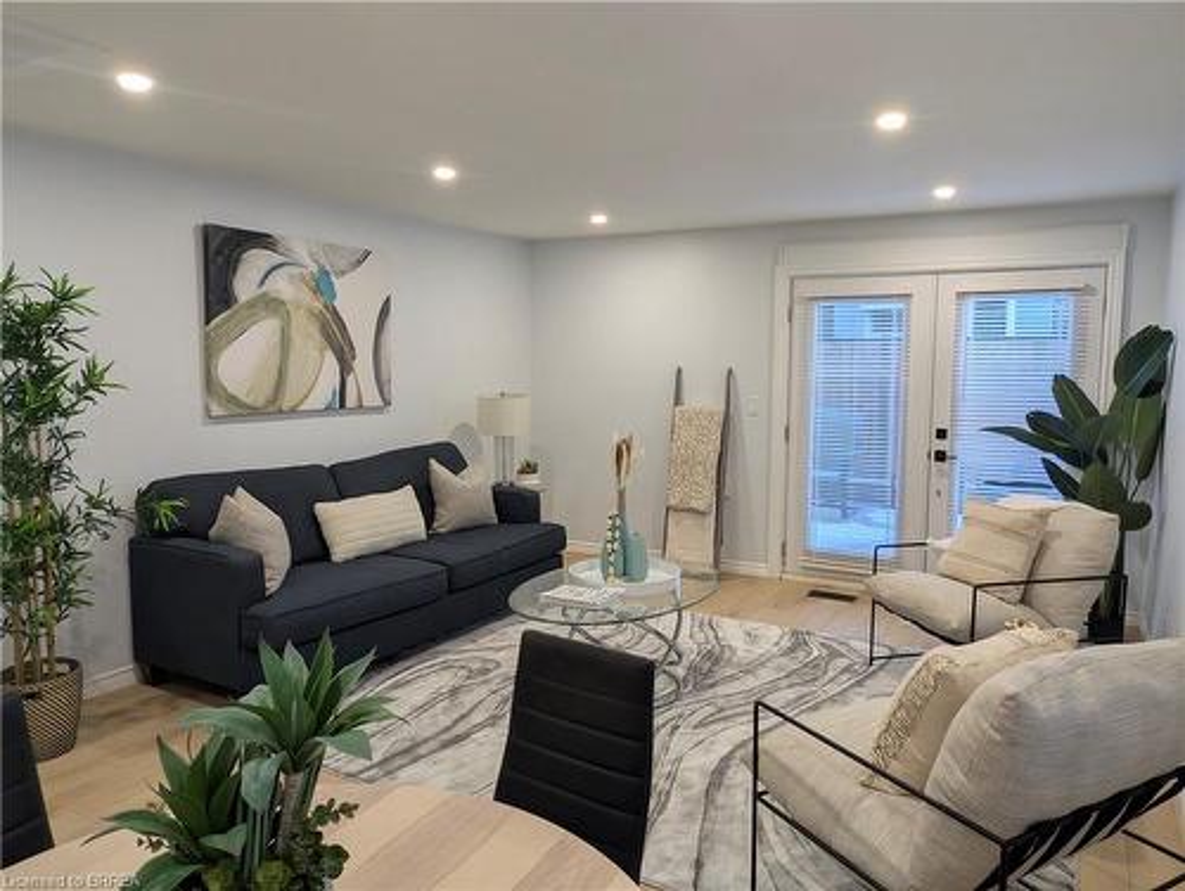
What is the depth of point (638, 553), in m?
3.84
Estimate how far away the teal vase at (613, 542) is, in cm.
385.4
